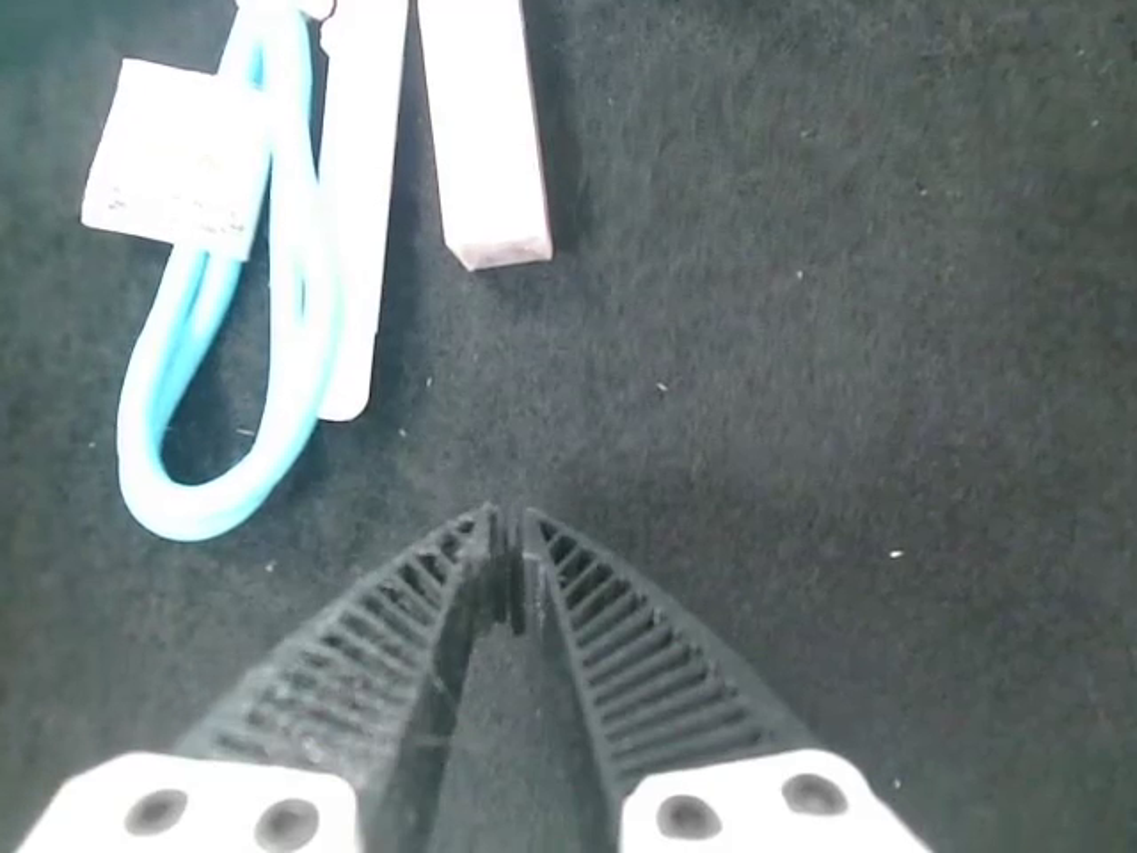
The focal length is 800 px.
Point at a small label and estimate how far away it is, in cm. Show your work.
Position in the image: (180, 169)
Opposite edges: (163, 241), (200, 73)
Span in the image = √((200 − 163)² + (241 − 73)²) = 172 px
Physical span ≈ 3.2 cm
Depth = focal length × physical span ÷ span in the image = 800 × 3.2 ÷ 172 = 14.9 cm
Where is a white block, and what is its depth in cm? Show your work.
Position in the image: (480, 87)
Opposite edges: (433, 136), (535, 124)
Span in the image = √((535 − 433)² + (136 − 124)²) = 103 px
Physical span ≈ 1.7 cm
Depth = focal length × physical span ÷ span in the image = 800 × 1.7 ÷ 103 = 13.2 cm
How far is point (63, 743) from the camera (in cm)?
14.8
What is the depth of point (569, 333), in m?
0.144
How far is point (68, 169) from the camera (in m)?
0.154
